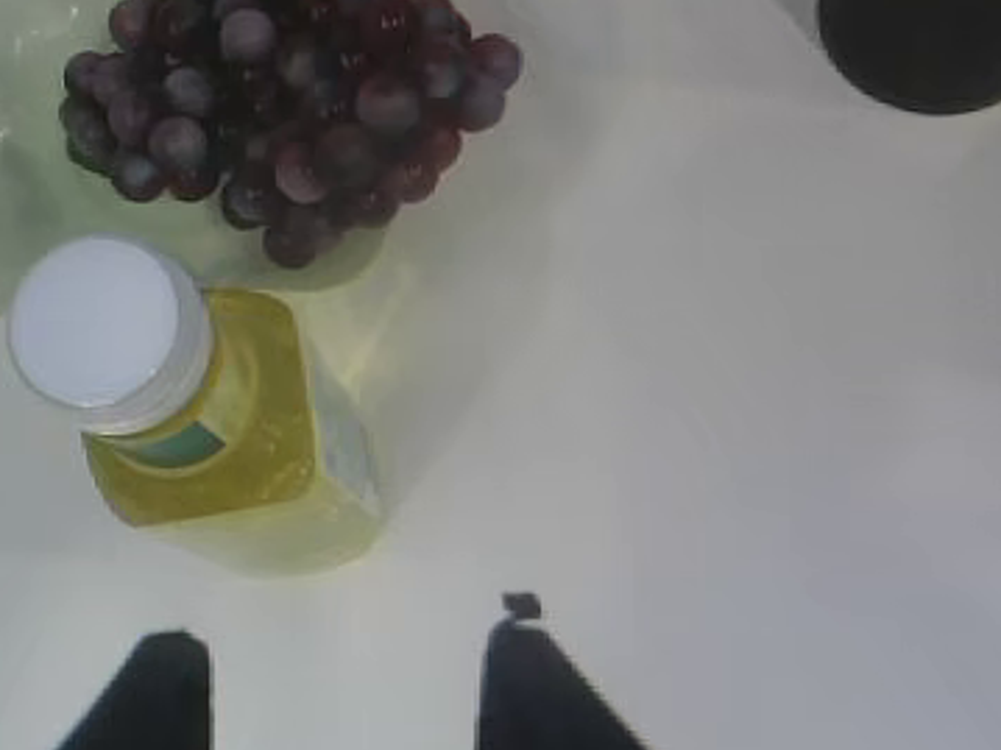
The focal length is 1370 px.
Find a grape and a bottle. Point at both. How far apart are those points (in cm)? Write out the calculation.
Grape: pixel (249, 34), depth ≈ 43.7 cm
Bottle: pixel (224, 444), depth ≈ 33.1 cm
Difference in the image plane ≈ 12.5 cm
Depth difference = 43.7 − 33.1 = 10.6 cm
Total distance = √(difference in the image plane² + depth difference²) = √(12.5² + 10.6²) = 16.4 cm
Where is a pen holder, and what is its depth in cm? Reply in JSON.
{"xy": [938, 20], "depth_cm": 41.6}
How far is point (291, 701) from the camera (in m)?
0.46
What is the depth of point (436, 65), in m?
0.41
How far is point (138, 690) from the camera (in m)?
0.10
